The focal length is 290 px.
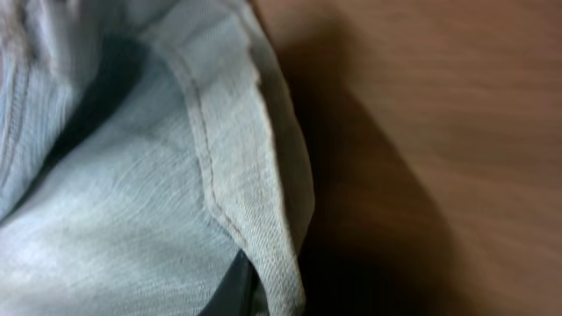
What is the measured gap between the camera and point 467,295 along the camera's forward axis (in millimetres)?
75

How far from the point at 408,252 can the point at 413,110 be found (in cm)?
4.2

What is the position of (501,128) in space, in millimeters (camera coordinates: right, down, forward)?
(58, -7, 73)

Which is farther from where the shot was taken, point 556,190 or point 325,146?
point 325,146

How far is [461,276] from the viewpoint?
7.6cm

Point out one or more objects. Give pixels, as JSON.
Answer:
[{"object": "stitched hem", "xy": [255, 175]}]

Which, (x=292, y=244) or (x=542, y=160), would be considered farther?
(x=292, y=244)

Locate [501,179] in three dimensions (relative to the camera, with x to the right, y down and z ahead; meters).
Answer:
(0.058, 0.006, 0.073)

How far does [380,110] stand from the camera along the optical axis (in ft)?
0.294

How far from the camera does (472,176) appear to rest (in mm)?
76

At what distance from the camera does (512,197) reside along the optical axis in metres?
0.071

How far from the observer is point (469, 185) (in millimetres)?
76

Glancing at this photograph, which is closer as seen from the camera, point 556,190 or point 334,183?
point 556,190

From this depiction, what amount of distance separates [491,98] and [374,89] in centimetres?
3.1

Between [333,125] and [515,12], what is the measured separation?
0.056 meters

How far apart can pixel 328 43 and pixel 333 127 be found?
0.030 meters

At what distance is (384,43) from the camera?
9.0 cm

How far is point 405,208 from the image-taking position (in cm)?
8.5
